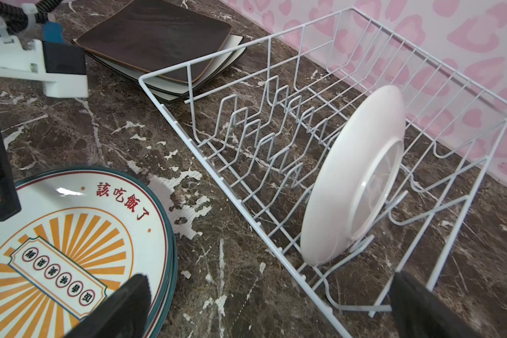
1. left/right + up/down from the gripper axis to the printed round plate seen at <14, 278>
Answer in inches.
Left 9.1 in / down 4.6 in
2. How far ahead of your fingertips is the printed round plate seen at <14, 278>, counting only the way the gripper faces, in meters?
Approx. 0.091 m
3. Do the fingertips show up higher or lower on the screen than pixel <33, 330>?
Higher
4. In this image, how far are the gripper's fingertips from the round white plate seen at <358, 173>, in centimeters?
Approx. 13.4 cm
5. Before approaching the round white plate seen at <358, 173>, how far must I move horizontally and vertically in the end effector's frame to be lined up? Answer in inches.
Right 3.0 in / down 0.9 in
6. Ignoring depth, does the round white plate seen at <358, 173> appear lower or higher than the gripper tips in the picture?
Higher
